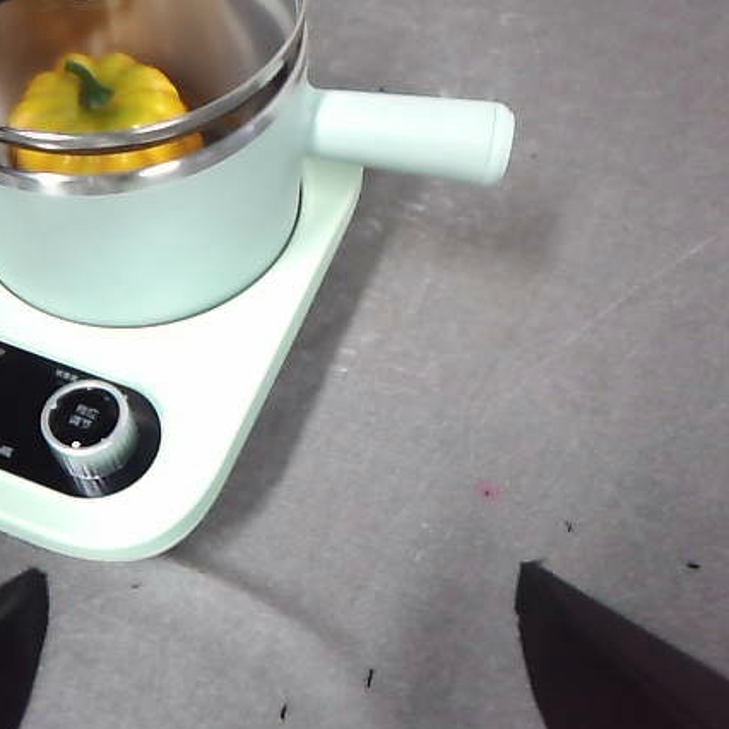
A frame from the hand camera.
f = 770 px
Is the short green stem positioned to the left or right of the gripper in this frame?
left

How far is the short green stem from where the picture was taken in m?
0.322

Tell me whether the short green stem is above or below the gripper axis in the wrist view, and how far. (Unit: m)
0.077 up

